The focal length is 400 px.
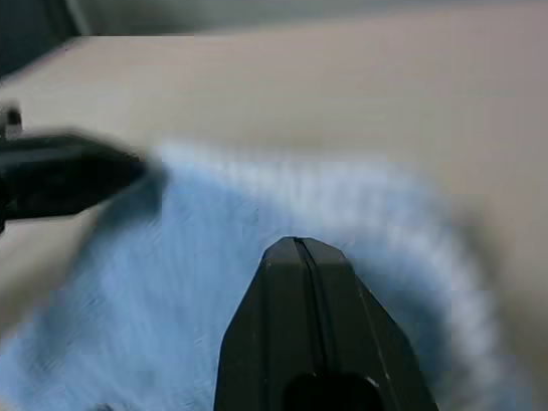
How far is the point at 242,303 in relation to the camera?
2.82 inches

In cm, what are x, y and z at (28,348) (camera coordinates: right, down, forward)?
(-10.4, 6.0, 16.0)

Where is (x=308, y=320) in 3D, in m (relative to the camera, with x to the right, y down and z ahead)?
(0.006, 0.019, 0.065)

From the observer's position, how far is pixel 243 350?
6.2 centimetres

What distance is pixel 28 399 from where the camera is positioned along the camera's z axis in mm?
150

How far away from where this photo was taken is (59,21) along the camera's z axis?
88.4 centimetres

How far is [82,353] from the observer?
5.86 inches

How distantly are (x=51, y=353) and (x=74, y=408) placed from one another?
27 mm

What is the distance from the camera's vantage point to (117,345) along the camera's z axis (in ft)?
0.47

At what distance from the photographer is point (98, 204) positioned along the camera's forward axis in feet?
0.49

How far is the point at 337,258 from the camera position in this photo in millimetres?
80

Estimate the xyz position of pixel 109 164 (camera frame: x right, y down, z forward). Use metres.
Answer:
(-0.061, -0.015, 0.143)

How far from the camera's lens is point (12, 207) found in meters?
0.15

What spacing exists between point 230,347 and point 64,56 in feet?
2.88

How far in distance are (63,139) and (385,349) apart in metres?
0.14

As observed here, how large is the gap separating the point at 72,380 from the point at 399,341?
13.4cm
